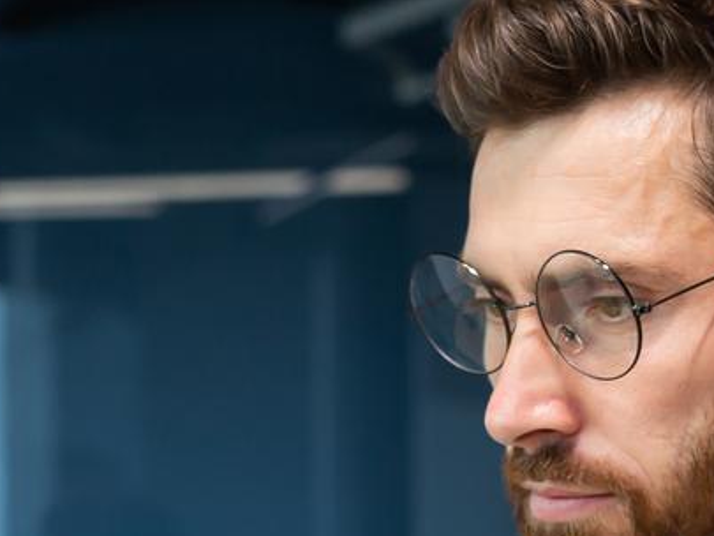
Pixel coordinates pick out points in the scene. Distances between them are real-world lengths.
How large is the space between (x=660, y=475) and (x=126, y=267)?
2.94 metres

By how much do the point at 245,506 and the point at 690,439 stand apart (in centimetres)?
288

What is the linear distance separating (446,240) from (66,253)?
63 centimetres

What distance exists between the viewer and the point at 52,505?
4.17 meters

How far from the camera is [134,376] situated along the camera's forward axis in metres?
4.18

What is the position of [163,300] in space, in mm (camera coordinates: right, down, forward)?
(-314, 53, 4190)

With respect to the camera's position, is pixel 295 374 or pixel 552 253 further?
pixel 295 374

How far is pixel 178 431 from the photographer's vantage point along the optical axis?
13.7 ft

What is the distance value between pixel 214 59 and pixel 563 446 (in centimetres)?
288

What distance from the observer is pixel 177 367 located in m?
4.17

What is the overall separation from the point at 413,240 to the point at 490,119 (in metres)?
2.70

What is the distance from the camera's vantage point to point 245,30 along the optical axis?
4156 millimetres

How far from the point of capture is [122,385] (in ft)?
13.7

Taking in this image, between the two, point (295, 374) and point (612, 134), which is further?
point (295, 374)

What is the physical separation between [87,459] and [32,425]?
11cm

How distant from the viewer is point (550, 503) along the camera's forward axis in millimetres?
1339

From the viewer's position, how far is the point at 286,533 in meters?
4.16

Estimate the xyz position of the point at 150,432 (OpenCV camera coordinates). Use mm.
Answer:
(-332, 267, 4161)

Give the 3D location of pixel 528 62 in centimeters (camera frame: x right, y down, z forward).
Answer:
(9, -11, 137)

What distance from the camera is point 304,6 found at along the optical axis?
13.6ft
